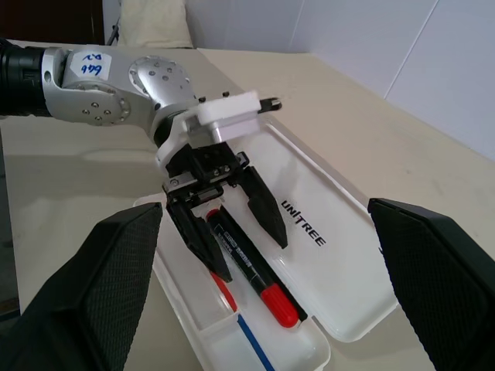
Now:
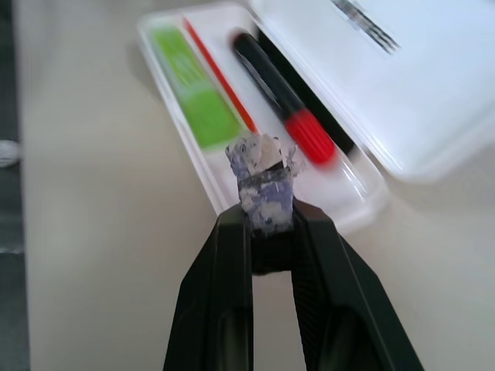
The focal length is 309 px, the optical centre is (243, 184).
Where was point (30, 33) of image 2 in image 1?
[24, 204]
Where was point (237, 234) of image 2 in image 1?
on the gripper
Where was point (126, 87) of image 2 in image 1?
hidden
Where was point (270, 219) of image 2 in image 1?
out of view
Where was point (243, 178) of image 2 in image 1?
moved
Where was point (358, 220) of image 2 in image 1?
out of view
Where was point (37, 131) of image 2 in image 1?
hidden
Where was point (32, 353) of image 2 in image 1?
out of view
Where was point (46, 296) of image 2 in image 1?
out of view
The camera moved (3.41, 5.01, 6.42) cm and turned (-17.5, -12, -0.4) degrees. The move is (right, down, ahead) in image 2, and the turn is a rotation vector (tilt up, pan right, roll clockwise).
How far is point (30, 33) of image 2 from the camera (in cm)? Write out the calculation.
Same point in image 1: (24, 204)
Lens distortion: small
With the camera's turn undone = (24, 204) rotated by (17.5, 12, 0.4) degrees = (106, 110)
Shift in y = 110 − 33 = 77 px
Pixels from centre = 110 − 184 = -74 px
Depth = (focal length × move down − pixels from centre × move ahead) / shift = (309 × 5.01 − (-74) × 6.42) / 77 = (1548.09 − (-475.08)) / 77 = 2023.17 / 77 = 26.3 cm
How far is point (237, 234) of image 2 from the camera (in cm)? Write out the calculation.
Same point in image 1: it moves with the camera, so can't triangulate
Estimated depth ≈ 7.2 cm
